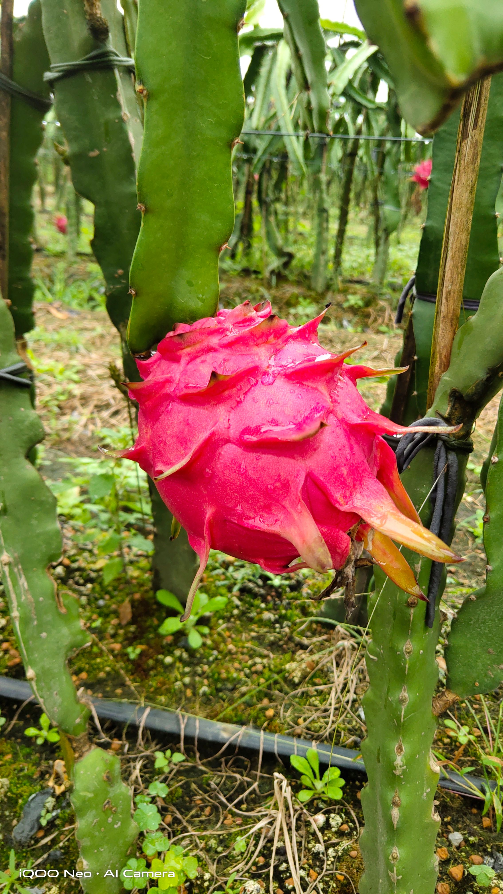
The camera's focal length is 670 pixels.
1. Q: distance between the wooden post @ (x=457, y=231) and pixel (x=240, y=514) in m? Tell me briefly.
Roughly 0.213 m.
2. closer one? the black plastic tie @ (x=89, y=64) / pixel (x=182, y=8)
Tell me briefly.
Pixel (x=182, y=8), I think.
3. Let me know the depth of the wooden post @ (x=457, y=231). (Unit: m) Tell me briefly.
I'd say 0.390 m.
